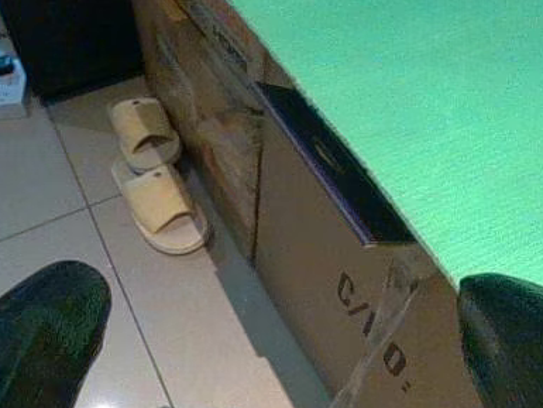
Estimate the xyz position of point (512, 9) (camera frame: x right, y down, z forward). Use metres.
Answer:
(0.137, -0.110, 0.344)

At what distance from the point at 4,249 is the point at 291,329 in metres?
0.477

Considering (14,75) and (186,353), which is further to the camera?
(14,75)

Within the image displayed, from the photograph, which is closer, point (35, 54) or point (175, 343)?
point (175, 343)

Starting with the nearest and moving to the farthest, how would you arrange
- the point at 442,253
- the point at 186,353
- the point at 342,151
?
the point at 442,253 → the point at 342,151 → the point at 186,353

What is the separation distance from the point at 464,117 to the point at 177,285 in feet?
2.150

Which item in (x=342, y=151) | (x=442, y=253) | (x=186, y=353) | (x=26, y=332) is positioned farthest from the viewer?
(x=186, y=353)

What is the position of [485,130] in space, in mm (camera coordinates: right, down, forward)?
(101, -34, 280)

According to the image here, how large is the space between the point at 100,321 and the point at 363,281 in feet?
1.503

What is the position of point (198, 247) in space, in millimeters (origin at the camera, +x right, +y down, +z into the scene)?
(-117, 72, 909)

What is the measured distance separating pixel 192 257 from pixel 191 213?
0.071 metres

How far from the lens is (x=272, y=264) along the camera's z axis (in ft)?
2.609

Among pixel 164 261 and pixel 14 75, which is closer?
pixel 164 261

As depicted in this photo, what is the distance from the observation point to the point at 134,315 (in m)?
0.839

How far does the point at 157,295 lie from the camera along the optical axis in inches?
33.86

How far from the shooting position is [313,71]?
30.0 centimetres

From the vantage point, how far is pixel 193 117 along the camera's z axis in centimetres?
86.2

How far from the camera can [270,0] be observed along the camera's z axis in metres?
0.338

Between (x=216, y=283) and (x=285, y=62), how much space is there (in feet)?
2.021

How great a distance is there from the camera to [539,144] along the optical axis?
27.6 centimetres

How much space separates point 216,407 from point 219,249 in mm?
256

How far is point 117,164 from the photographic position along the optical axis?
0.996 m

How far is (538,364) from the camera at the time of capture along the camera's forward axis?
0.079 metres
